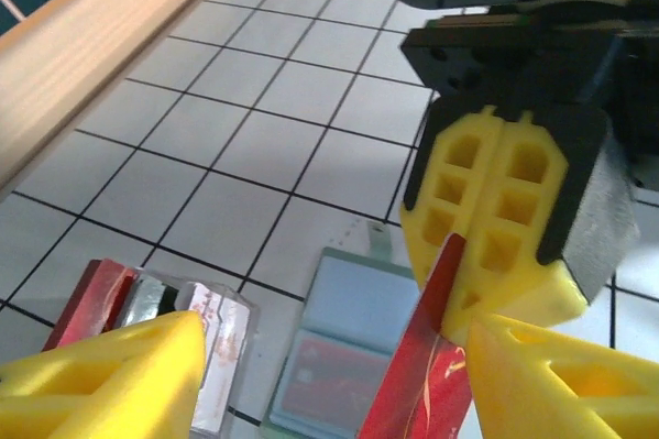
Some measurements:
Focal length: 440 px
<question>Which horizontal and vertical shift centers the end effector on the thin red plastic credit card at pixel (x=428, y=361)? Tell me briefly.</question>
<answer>Correction is 27 mm to the right and 28 mm down.</answer>
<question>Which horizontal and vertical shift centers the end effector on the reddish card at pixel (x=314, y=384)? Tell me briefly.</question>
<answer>Correction is 13 mm to the left and 212 mm down.</answer>
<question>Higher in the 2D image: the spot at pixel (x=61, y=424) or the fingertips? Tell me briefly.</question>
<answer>In the 2D image, the fingertips appear higher than the spot at pixel (x=61, y=424).</answer>
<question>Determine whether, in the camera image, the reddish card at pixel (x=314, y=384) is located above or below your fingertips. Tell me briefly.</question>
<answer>In the camera image, the reddish card at pixel (x=314, y=384) is below the fingertips.</answer>
